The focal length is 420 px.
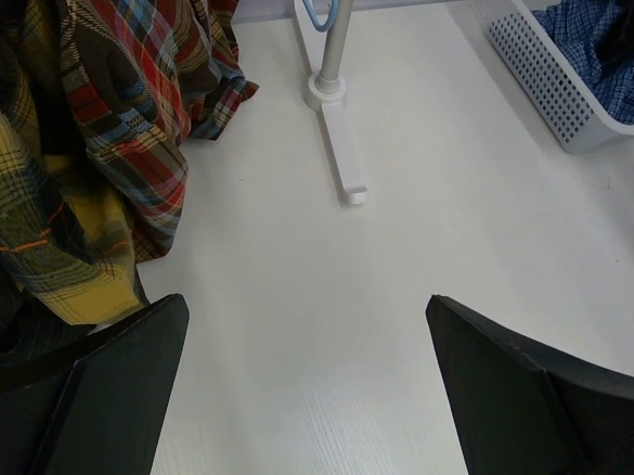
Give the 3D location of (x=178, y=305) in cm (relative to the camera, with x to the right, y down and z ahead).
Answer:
(-4.6, 2.2, 13.9)

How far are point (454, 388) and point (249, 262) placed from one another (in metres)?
0.39

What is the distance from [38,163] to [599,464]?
269 millimetres

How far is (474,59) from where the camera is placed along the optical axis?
0.70 meters

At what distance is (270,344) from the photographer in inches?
17.99

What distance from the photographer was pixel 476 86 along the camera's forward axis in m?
0.68

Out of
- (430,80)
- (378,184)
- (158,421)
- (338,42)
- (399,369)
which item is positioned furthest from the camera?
(430,80)

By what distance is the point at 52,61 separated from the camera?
0.28 m

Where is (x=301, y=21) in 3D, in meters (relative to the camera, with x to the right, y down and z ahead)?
(-0.023, -0.331, 0.652)

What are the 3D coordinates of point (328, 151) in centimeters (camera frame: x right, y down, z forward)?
(1.6, -11.7, 57.7)

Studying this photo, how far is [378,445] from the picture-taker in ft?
1.41

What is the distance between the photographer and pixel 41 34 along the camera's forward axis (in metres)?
0.27

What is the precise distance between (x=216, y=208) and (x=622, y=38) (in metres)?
0.60

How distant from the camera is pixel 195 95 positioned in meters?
0.39

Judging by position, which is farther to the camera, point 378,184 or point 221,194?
point 378,184

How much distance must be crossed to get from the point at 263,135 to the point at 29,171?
38.1cm

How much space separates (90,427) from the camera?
84 millimetres

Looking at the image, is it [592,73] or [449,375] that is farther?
[592,73]

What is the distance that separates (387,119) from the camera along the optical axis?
2.028 ft

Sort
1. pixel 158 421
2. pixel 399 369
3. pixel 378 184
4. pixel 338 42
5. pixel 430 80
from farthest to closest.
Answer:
pixel 430 80 → pixel 378 184 → pixel 338 42 → pixel 399 369 → pixel 158 421

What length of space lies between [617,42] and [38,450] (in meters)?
0.77

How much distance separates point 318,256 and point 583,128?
409 mm

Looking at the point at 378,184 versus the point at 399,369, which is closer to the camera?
the point at 399,369
